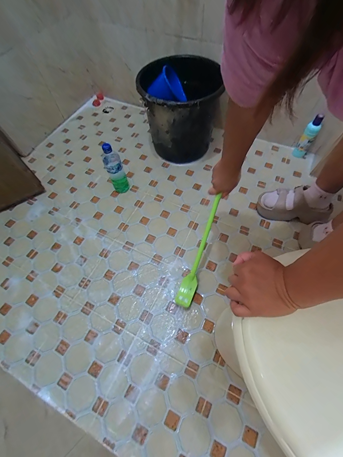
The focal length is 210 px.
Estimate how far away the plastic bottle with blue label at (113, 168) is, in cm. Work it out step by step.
Edges: (105, 142), (122, 193)
True size ≈ 21.3 cm
Apparent size = √((122 - 105)² + (193 - 142)²) = 54 px
Depth = focal length × true size / apparent size = 210 × 21.3 / 54 = 82.8 cm
